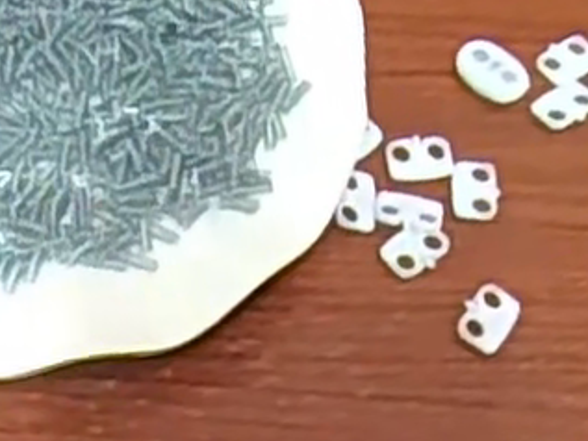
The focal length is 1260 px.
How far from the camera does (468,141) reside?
1.238ft

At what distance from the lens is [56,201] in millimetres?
337

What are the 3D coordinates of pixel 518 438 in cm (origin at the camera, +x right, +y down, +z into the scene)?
(5.7, 5.6, 33.4)

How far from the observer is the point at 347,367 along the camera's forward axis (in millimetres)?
338

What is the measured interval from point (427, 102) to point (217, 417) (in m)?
0.118

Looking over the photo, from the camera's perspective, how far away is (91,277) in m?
0.325

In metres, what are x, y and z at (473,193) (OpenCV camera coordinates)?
(0.050, -0.007, 0.366)

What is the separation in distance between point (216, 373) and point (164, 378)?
0.014m

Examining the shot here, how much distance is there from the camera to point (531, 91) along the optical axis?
0.388 meters

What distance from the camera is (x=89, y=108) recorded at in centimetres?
35.2

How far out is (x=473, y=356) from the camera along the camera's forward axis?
1.123ft

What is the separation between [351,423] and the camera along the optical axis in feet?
1.084

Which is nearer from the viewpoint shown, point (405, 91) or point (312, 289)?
point (312, 289)

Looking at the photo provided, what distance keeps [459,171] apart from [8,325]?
138 mm

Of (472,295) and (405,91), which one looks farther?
(405,91)

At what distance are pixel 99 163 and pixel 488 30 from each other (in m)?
0.130

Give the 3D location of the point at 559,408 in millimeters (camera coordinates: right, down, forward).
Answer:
(68, 49, 339)

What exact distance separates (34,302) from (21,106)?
64 mm

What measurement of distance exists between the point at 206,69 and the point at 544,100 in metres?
0.101

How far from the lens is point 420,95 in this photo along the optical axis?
0.383m
